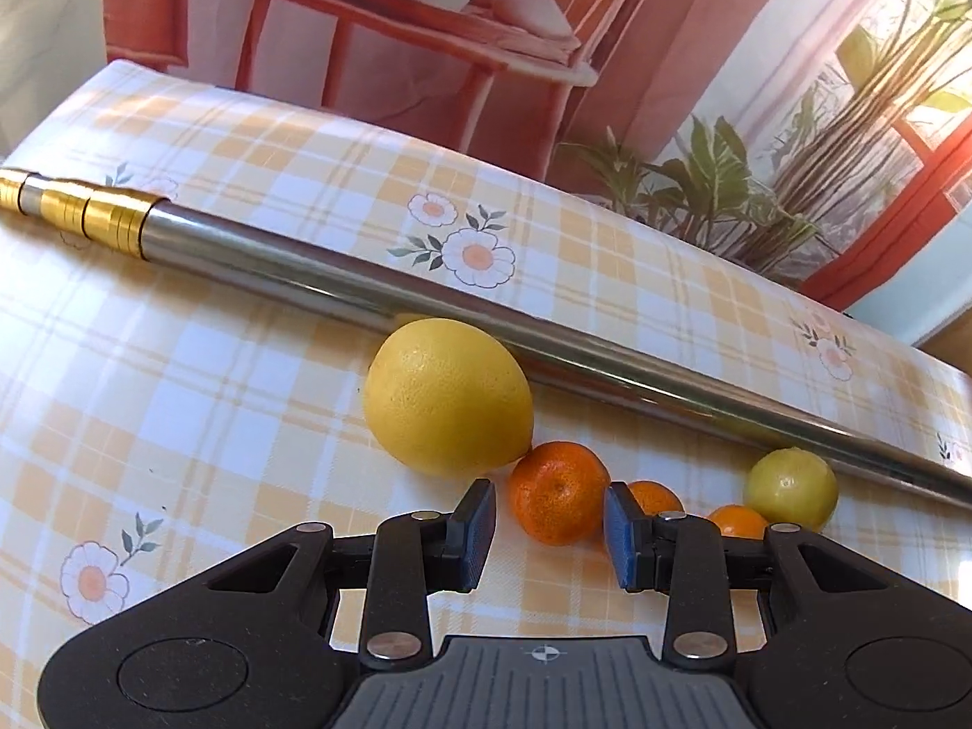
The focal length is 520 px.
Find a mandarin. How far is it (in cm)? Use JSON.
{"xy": [558, 490], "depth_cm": 18.2}
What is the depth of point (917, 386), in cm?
39.0
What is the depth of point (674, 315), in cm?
29.7
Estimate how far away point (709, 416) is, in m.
0.238
